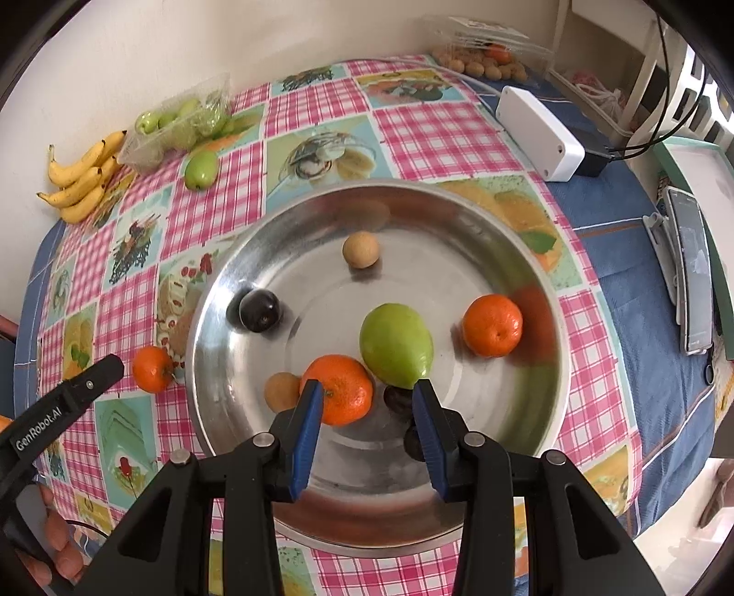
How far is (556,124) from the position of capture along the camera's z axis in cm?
17.0

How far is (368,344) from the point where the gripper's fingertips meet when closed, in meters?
0.027

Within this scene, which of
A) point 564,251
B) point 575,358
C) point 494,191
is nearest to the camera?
point 575,358

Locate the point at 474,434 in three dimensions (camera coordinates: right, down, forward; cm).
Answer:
(3.3, 3.7, 7.6)

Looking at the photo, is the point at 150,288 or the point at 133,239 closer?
the point at 150,288

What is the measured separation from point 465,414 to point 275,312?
13.6cm

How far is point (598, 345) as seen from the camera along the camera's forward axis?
0.155 metres

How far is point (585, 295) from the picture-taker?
6.60 inches

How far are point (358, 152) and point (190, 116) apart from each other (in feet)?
0.751

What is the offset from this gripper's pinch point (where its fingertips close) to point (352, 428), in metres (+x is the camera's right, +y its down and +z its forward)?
(-0.009, 0.033, 0.033)

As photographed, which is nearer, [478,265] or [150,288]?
[478,265]

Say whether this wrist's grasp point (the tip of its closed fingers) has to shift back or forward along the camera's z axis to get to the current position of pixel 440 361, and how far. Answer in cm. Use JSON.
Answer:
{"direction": "forward", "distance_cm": 4.0}

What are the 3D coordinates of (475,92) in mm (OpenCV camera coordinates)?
(139, -281, 253)

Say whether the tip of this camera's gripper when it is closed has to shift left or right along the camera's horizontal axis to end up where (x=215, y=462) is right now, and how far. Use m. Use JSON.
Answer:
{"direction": "left", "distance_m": 0.048}

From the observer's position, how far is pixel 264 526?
0.047m

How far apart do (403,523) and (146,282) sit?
0.988 ft

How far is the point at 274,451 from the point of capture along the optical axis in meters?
0.073

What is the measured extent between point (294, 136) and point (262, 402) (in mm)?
263

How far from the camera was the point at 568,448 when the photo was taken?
0.138 metres

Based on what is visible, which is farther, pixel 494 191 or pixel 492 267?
pixel 494 191

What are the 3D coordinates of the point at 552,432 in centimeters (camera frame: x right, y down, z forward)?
(10.0, 6.3, 11.7)

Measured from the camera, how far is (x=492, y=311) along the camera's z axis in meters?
0.144

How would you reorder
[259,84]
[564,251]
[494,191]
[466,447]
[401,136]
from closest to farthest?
[466,447] < [564,251] < [494,191] < [401,136] < [259,84]

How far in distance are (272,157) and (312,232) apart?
129 millimetres

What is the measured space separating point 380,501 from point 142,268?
1.003 ft

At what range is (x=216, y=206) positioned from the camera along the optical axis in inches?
9.29

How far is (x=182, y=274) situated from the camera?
0.214m
